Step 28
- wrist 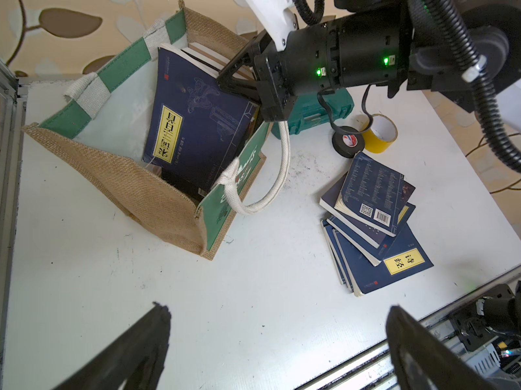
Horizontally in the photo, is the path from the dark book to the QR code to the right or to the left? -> Right.
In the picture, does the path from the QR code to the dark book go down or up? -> Up.
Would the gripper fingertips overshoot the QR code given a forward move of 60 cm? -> Yes.
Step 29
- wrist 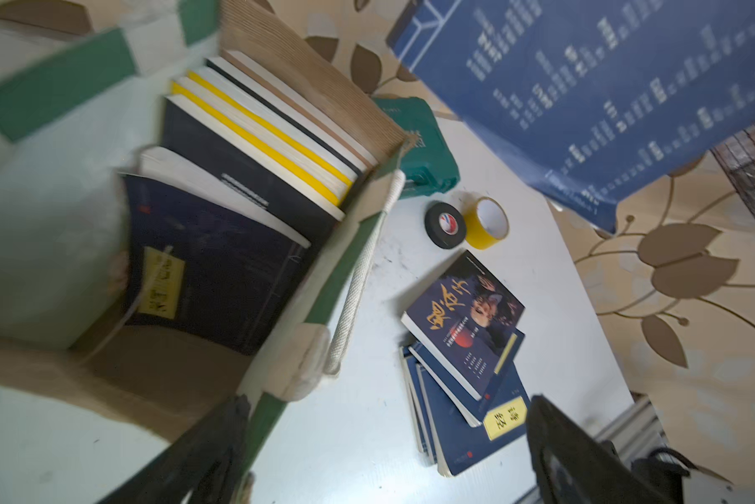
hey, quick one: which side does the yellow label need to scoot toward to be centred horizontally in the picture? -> Right.
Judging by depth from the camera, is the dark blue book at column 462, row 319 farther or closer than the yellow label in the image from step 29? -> Farther.
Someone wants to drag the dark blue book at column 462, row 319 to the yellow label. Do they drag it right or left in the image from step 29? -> Left.
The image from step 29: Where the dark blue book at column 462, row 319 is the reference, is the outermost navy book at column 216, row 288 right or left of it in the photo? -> Left.
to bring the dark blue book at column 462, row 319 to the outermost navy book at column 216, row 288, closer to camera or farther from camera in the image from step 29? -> Closer.
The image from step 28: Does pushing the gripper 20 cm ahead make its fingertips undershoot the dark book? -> Yes.
